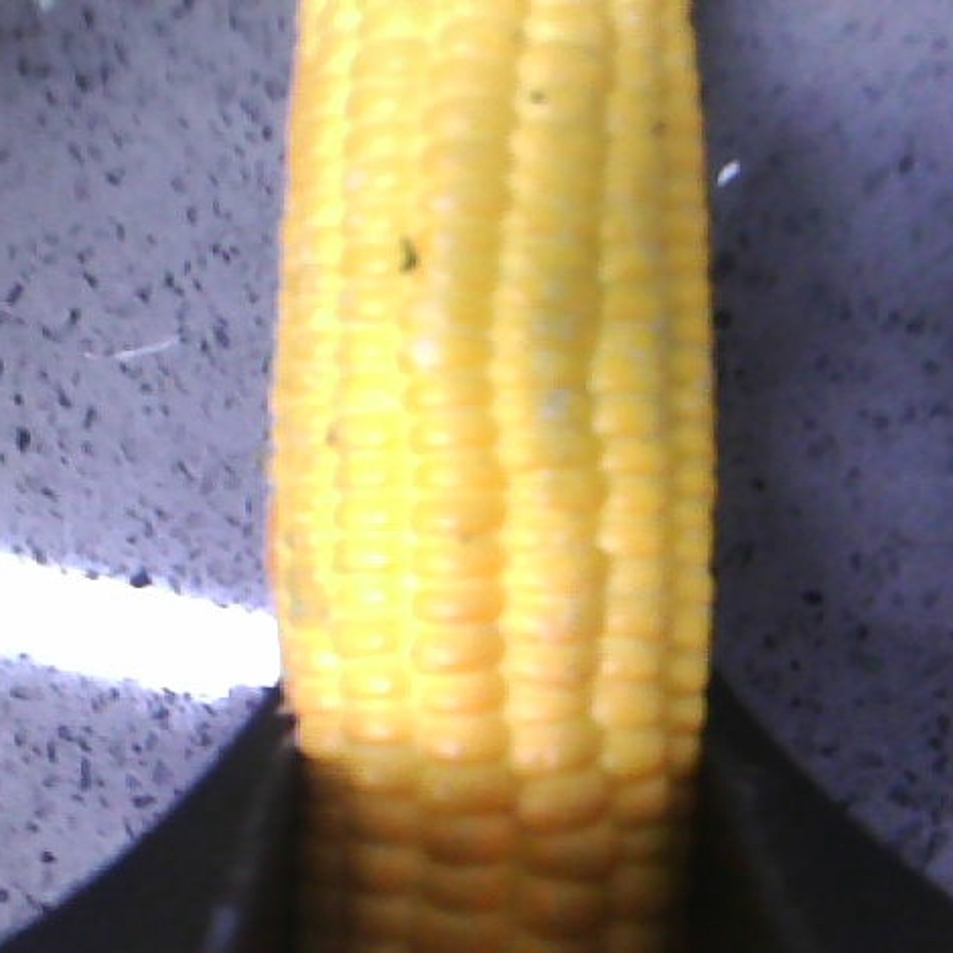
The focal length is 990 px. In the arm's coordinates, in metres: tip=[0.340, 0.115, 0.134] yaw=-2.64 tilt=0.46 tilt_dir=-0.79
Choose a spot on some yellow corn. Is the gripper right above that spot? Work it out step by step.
Yellow corn: pixel (495, 414)
Going straight down, the gripper lands at: (480, 735)
Error right in the picture ≈ 0.007 m
Error up in the picture ≈ 0.033 m
Picture right, in the arm's axes = (cos(yaw), sin(yaw)) = (cos(-2.64), sin(-2.64)) = (-0.877, -0.481)
Picture up, in the arm's axes = (-sin(yaw), cos(yaw)) = (0.481, -0.877)
Move = error right × picture right + error up × picture up = 0.007 × (-0.877, -0.481) + 0.033 × (0.481, -0.877) = (0.010, -0.032) m
Target = tip + move = (0.340, 0.115) + (0.010, -0.032) = (0.350, 0.083) m
Distance to move = √(0.010² + (-0.032)²) = 0.034 m
Lined up (within 0.02 m)? 0.034 ≥ 0.02, so no
